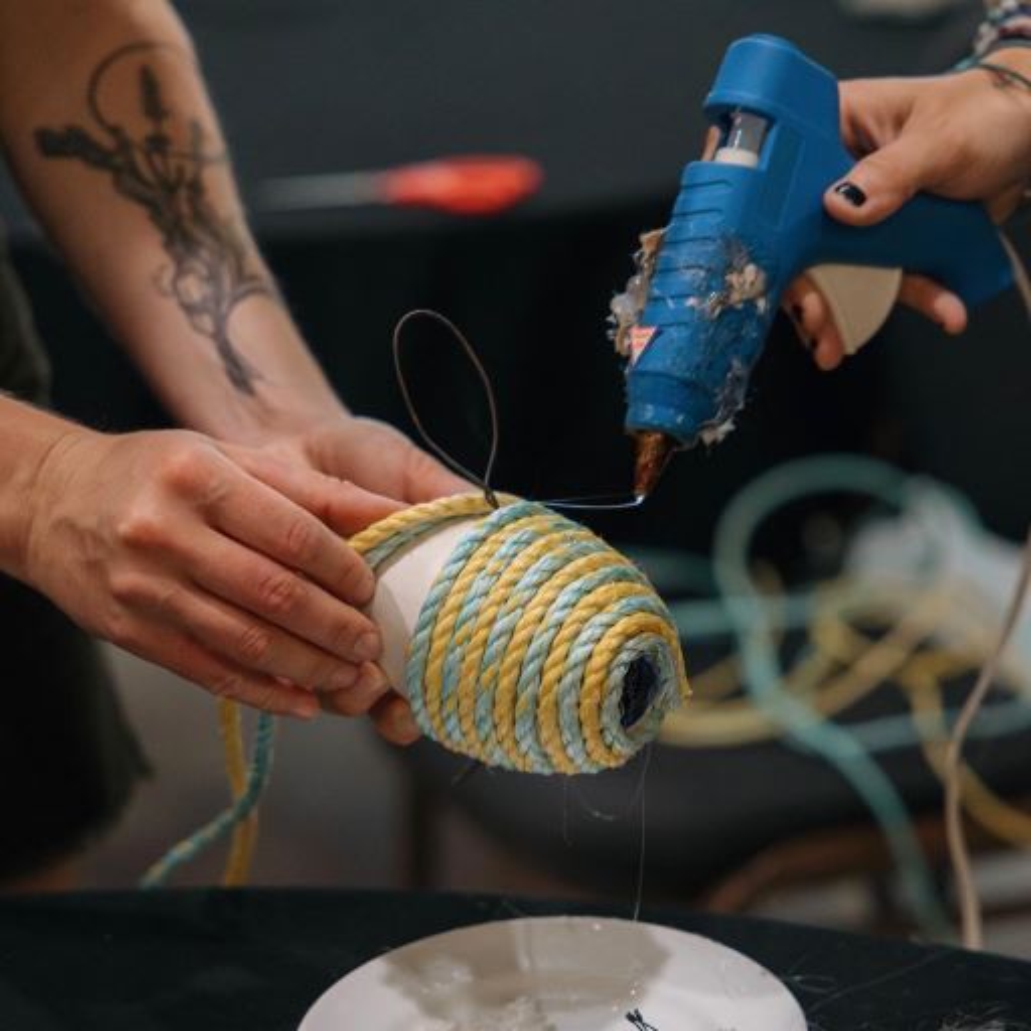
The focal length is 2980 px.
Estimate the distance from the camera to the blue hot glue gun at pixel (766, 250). About 0.999 metres.
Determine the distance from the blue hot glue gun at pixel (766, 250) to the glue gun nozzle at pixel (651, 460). They're about 0.080 metres apart.
